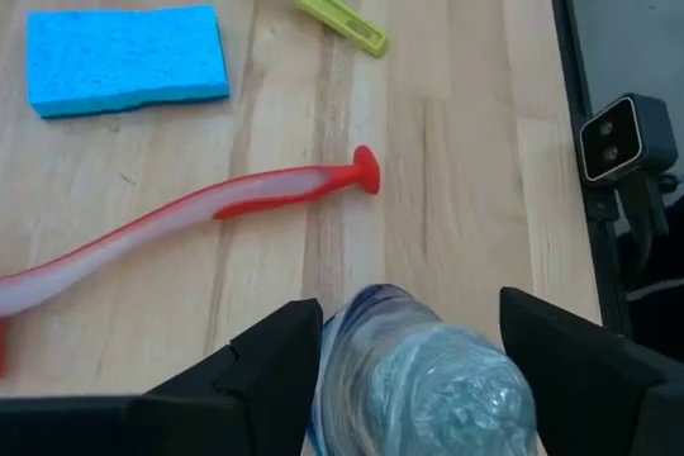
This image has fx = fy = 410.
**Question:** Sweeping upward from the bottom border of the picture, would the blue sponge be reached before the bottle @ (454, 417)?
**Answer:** No.

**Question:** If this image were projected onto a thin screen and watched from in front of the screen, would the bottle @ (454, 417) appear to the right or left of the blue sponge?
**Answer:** Right.

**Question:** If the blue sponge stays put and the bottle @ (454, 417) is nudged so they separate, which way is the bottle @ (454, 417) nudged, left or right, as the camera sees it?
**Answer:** Right.

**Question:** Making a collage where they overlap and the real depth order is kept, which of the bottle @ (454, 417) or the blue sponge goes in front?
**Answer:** The bottle.

